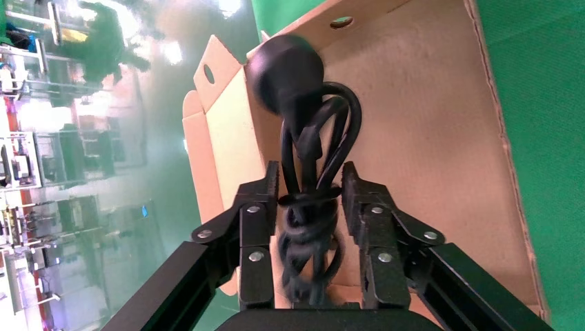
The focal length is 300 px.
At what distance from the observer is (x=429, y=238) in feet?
0.350

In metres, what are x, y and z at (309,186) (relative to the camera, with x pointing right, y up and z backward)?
(0.008, -0.009, -0.153)

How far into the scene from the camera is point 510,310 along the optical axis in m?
0.079

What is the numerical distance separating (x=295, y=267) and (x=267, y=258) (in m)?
0.069

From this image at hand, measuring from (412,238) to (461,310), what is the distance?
0.027m

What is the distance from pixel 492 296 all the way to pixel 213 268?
87 millimetres

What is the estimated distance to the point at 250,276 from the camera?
0.088 meters

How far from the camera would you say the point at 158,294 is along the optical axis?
0.083m

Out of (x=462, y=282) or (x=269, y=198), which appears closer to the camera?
(x=462, y=282)

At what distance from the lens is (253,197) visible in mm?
131

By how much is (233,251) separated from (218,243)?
1.1 centimetres

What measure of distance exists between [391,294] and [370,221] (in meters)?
0.035

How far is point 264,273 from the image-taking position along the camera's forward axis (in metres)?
0.089

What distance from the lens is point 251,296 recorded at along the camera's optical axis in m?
0.082

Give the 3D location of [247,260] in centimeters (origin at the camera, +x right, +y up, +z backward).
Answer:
(-1.4, -2.9, -9.4)

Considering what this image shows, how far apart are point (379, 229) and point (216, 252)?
59 millimetres

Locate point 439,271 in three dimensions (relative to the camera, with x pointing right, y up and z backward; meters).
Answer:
(0.048, -0.034, -0.098)

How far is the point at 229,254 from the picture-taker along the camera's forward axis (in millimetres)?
114

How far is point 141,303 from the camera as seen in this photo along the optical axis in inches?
3.15
